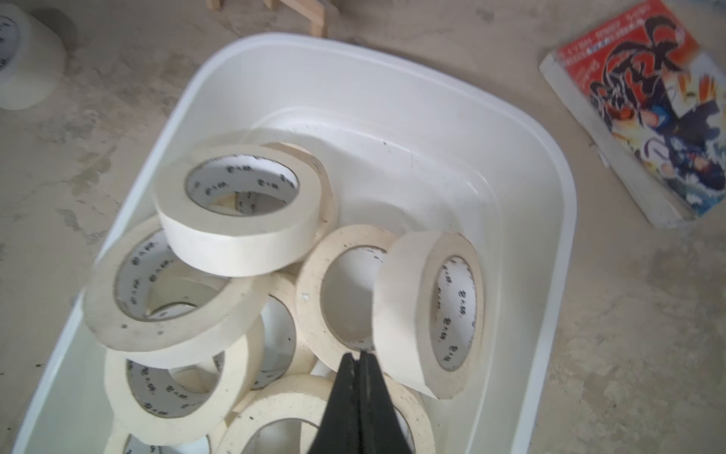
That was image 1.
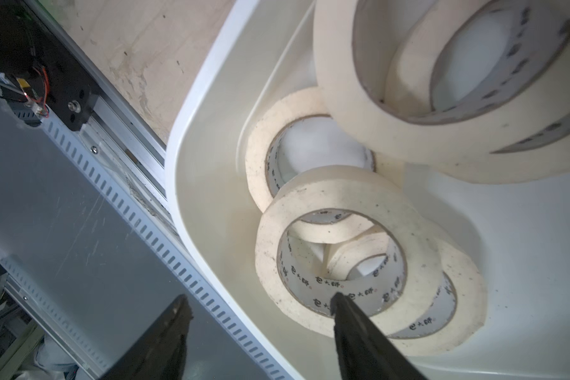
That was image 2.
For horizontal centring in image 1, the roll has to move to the right.
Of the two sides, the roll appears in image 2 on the right.
